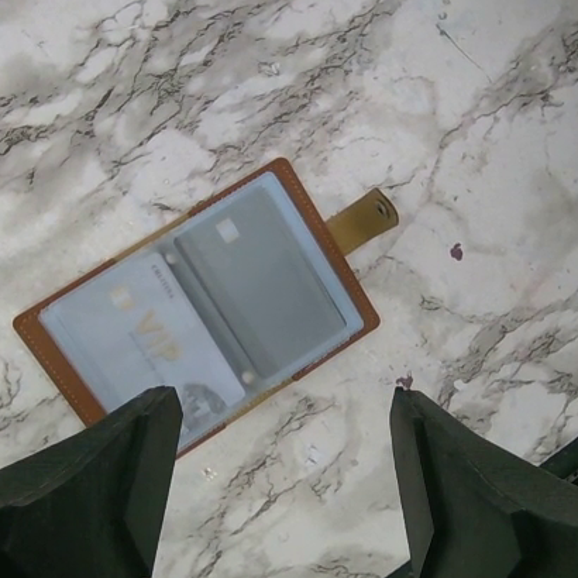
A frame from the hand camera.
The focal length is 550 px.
fingertips to the wallet @ (x=240, y=296) along approach axis = 11.3 centimeters
the wallet @ (x=240, y=296) left-right offset = left by 2.8 centimeters
